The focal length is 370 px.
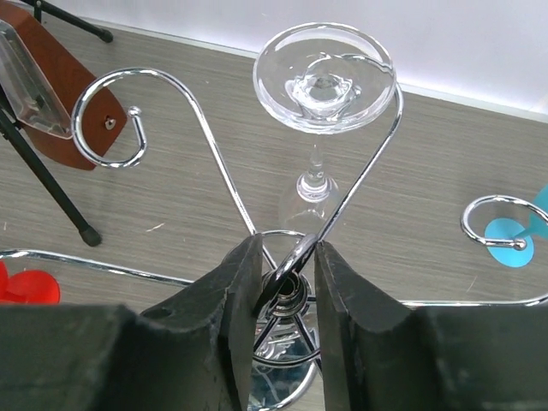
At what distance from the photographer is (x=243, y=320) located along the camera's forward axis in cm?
9.3

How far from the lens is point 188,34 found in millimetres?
656

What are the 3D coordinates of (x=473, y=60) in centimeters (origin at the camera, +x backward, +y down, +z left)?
(-57.8, -23.5, -32.4)

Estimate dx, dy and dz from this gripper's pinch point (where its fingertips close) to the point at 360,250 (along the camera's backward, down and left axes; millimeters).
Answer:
(-355, 45, -115)

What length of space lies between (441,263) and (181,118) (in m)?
0.439

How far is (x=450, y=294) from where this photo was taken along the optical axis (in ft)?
1.594

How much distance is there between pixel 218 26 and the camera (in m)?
0.627

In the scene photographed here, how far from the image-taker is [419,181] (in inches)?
21.90

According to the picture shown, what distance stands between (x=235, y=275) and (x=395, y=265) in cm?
43.7

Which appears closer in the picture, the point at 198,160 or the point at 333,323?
the point at 333,323

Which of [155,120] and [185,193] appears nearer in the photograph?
[185,193]

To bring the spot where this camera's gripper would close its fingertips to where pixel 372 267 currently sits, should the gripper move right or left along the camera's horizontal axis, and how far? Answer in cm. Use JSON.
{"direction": "right", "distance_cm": 12.8}

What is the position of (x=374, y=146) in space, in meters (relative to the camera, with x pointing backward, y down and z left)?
(-0.577, -0.093, -0.159)

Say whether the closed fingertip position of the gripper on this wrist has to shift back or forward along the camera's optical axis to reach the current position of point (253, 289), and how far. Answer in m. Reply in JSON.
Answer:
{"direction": "back", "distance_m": 0.035}

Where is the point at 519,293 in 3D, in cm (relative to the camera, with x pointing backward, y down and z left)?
(-49.1, 12.2, -34.1)

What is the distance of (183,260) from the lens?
0.484 meters

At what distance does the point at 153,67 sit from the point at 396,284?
1.661 ft

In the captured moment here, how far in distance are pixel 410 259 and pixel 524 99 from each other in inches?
15.00

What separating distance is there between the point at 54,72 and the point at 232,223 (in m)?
0.269

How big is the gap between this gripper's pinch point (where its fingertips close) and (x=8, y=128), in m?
0.376

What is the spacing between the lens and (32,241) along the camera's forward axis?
48.3 centimetres

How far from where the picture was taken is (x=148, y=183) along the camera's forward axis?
52.7 centimetres

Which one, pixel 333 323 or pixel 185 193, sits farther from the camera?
pixel 185 193

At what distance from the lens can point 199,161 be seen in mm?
547

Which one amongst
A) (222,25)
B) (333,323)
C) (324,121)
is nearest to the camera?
(333,323)

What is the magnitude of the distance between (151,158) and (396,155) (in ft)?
1.216

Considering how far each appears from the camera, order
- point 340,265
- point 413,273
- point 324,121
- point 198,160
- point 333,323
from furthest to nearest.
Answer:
point 198,160 → point 413,273 → point 324,121 → point 340,265 → point 333,323
